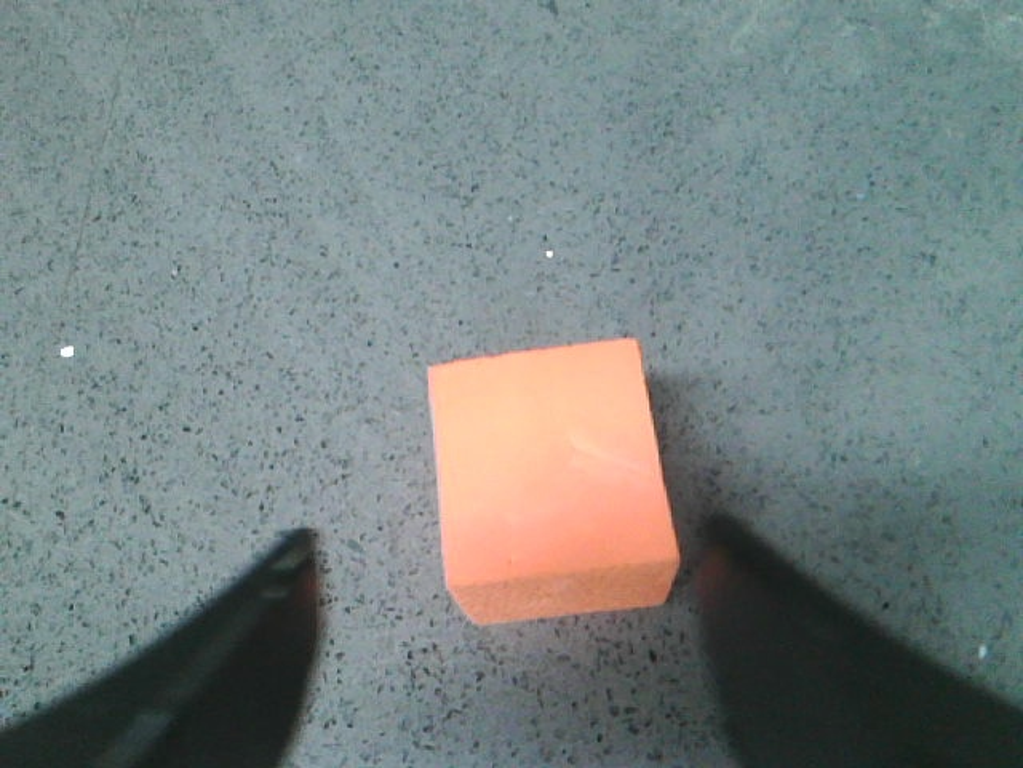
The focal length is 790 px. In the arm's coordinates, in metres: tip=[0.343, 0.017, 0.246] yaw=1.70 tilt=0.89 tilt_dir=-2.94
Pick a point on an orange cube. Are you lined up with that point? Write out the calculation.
Orange cube: at (555, 512)
Spot straight below the gripper: (571, 705)
Error right in the image ≈ 0.001 m
Error up in the image ≈ 0.036 m
Image right, in the arm's axes = (cos(yaw), sin(yaw)) = (cos(1.70), sin(1.70)) = (-0.129, 0.992)
Image up, in the arm's axes = (-sin(yaw), cos(yaw)) = (-0.992, -0.129)
Move = error right · image right + error up · image up = 0.001 · (-0.129, 0.992) + 0.036 · (-0.992, -0.129) = (-0.036, -0.004) m
New position = tip + move = (0.343, 0.017) + (-0.036, -0.004) = (0.307, 0.013) m
Distance to move = √((-0.036)² + (-0.004)²) = 0.036 m
Lined up (within 0.02 m)? 0.036 ≥ 0.02, so no
